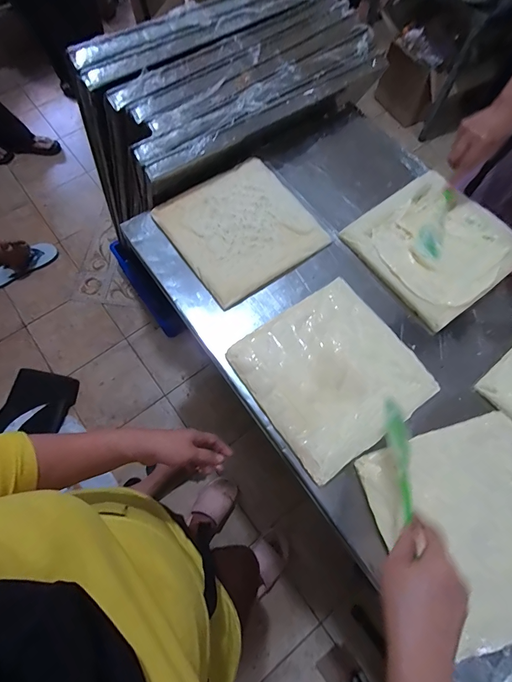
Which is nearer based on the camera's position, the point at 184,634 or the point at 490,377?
the point at 184,634

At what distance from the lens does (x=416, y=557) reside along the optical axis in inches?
12.82

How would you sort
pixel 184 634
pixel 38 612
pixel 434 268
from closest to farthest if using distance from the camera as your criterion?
pixel 38 612
pixel 184 634
pixel 434 268

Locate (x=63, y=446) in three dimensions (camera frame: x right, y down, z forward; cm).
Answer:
(-22.1, 12.1, 39.7)

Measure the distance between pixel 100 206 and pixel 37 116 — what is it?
0.971 m

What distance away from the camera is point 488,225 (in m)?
0.643

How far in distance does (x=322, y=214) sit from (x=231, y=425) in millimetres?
892

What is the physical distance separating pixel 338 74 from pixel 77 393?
1.289 metres

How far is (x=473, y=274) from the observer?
2.022ft

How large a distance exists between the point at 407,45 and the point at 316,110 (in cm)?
129.4

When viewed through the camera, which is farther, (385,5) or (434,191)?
(385,5)

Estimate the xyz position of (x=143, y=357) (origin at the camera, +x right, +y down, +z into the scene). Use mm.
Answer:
(-454, 68, 1397)

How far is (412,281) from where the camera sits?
24.38 inches

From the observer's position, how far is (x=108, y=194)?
952 millimetres

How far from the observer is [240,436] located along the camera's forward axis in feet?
4.304

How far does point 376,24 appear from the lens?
1762 mm

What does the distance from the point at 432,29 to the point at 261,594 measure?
258.5cm

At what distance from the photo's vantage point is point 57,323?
145.3cm

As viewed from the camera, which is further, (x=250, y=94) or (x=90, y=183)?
(x=90, y=183)

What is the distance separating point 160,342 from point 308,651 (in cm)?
115.2

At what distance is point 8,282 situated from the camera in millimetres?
1501

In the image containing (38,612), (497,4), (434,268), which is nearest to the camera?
(38,612)

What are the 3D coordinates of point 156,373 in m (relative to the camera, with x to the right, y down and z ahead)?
(-0.397, 0.131, 1.377)
